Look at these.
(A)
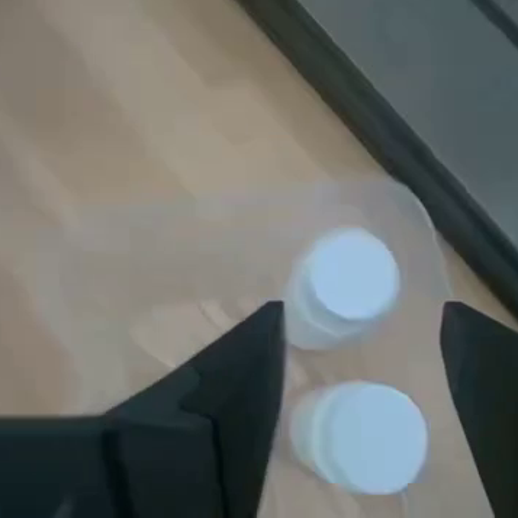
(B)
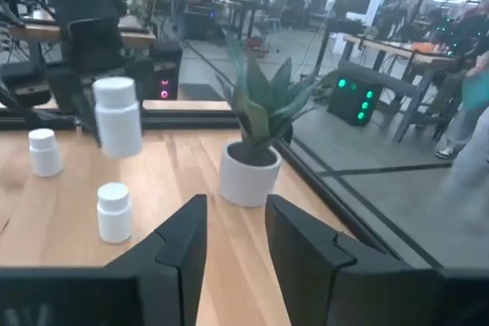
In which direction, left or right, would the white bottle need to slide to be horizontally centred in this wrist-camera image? right
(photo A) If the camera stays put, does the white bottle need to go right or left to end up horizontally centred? left
